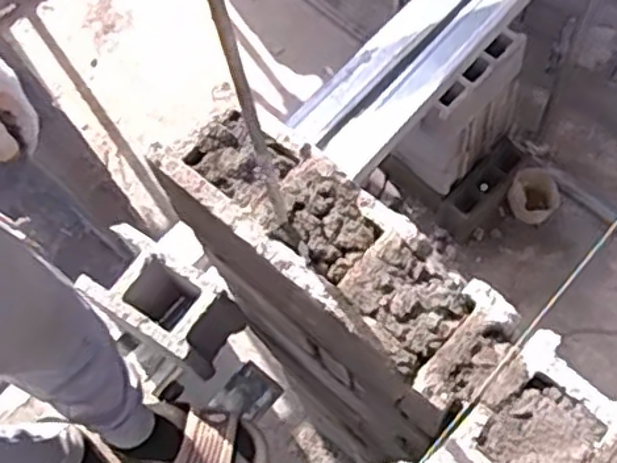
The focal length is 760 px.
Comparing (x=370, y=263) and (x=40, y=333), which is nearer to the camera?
(x=370, y=263)

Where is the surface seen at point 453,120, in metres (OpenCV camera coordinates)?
(0.437, -0.336, 2.258)

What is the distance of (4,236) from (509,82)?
1.929 meters

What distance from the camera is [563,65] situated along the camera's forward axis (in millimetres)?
2691

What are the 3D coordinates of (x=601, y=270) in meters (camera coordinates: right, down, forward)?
(1.049, 0.139, 2.632)

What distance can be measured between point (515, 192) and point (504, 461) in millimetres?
2153

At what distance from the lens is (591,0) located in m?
2.383

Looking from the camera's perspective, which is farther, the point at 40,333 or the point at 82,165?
the point at 82,165

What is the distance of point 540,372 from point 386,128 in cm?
87.2

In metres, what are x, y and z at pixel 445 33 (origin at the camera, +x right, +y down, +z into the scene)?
(0.265, -0.383, 1.450)

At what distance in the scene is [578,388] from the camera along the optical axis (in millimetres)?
658

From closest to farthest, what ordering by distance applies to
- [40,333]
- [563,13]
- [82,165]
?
1. [40,333]
2. [82,165]
3. [563,13]

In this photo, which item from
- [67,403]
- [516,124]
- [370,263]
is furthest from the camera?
[516,124]

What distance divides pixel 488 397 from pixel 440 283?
0.378 feet

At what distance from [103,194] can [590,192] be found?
1.632 m

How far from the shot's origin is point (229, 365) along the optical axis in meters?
2.559

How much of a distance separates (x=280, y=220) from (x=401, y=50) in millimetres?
807

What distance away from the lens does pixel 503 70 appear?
7.428 feet

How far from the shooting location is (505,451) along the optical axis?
2.113 ft

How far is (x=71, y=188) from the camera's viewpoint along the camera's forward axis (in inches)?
86.79

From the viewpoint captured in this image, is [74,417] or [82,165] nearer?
[74,417]

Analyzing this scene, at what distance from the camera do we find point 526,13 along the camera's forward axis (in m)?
2.616

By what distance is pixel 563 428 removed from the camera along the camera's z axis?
2.125 feet
